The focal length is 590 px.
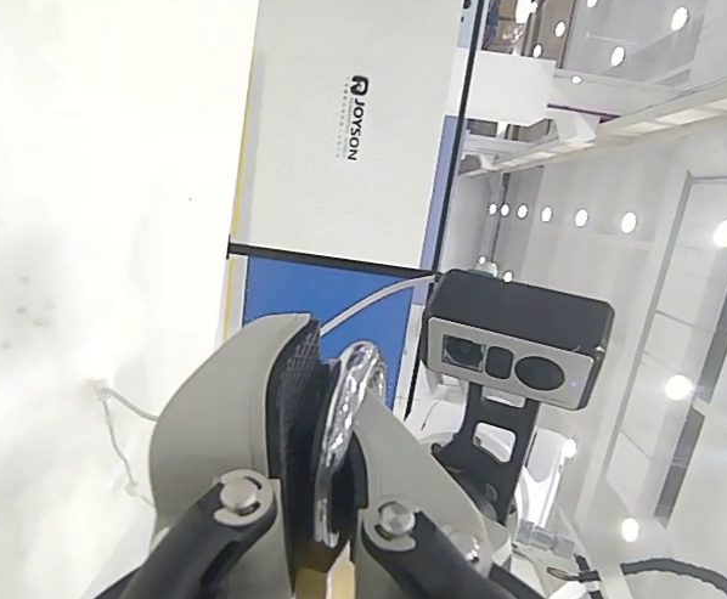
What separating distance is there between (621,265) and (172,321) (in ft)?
32.281

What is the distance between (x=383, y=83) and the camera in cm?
297.5

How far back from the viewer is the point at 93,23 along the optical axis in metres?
0.288

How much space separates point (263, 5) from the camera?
9.648ft

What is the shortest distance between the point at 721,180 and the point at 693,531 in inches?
185.27

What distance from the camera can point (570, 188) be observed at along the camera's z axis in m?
10.639

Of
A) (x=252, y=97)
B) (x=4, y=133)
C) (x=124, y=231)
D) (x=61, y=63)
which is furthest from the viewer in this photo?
(x=252, y=97)

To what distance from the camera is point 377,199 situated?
311.3cm

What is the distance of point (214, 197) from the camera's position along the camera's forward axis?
56.8 centimetres

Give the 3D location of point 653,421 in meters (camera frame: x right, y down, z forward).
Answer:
(4.200, 1.752, 8.392)

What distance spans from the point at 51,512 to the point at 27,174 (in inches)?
7.85

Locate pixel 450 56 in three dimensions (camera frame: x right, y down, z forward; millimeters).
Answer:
(409, -1145, 2927)

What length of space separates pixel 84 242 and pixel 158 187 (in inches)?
4.36

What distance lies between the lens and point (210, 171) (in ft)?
1.758

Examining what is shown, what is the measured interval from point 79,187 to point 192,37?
18.6 cm

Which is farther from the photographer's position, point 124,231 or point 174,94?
point 174,94

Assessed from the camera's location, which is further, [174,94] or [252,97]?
[252,97]

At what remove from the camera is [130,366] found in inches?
16.29

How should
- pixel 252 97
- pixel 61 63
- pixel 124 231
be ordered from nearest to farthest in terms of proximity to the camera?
pixel 61 63 < pixel 124 231 < pixel 252 97

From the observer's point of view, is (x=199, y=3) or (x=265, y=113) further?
(x=265, y=113)

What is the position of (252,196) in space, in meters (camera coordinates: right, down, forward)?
(-0.596, -0.549, 3.176)

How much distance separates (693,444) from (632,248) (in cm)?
308.1

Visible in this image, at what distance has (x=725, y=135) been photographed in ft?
26.584
